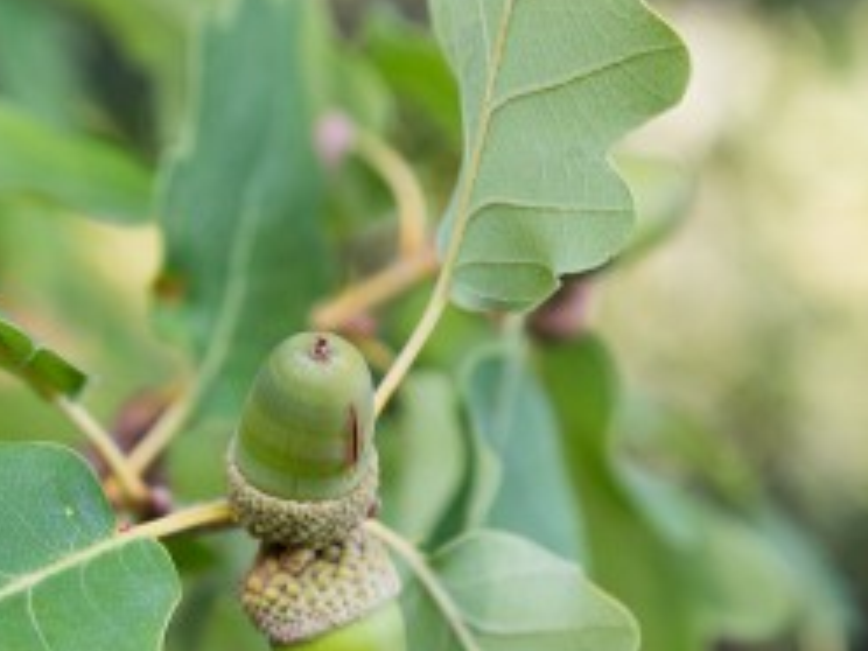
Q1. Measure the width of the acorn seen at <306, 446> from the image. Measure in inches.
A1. I'd say 0.6 in.

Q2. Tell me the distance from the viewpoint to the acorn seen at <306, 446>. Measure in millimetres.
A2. Its depth is about 305 mm.

